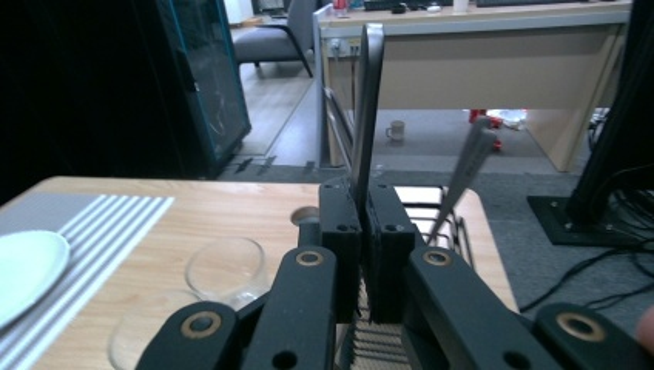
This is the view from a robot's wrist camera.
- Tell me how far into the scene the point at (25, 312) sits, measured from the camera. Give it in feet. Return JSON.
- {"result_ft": 1.3}
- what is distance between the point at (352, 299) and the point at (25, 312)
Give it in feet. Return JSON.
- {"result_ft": 1.6}
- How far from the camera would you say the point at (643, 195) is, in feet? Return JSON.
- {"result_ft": 4.0}
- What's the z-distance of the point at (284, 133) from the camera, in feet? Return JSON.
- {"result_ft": 7.6}
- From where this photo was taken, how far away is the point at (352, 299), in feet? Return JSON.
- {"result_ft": 0.3}
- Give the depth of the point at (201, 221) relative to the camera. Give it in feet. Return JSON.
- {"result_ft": 1.7}
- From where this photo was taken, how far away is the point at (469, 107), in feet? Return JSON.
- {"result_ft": 5.2}
